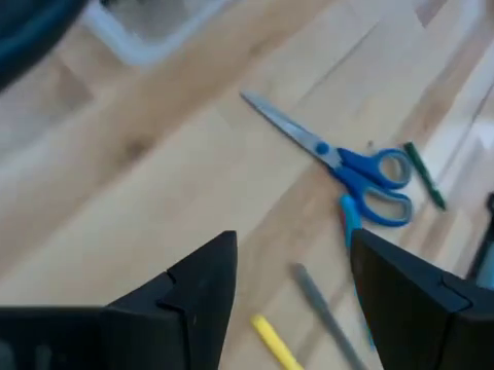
quick one: wrist camera frame, up or down for the fingers to point at the yellow pen @ (271,338)
Options: up | down

down

What is the current distance between the fingertips and the grey pen @ (315,298)?
Options: 0.169 m | 0.097 m

0.169 m

What is the distance between the camera and the yellow pen @ (271,338)?
Options: 0.234 m | 0.158 m

0.234 m

